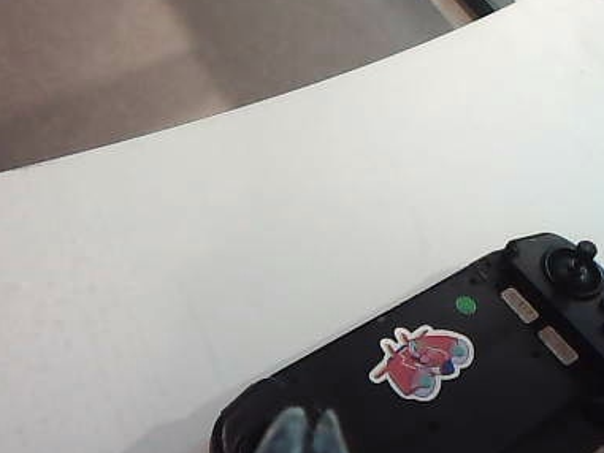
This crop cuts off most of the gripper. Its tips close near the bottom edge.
Operator question: is the remote control @ column 454, row 392 on the right of the gripper? Write 1 for yes and 0 for no.
Answer: 1
If you want to line up with the red sticker, is it a left or a right move?
Answer: right
Could you estimate how far the red sticker is from the camera, in cm? A rough figure will do. Just the number.
Answer: 32
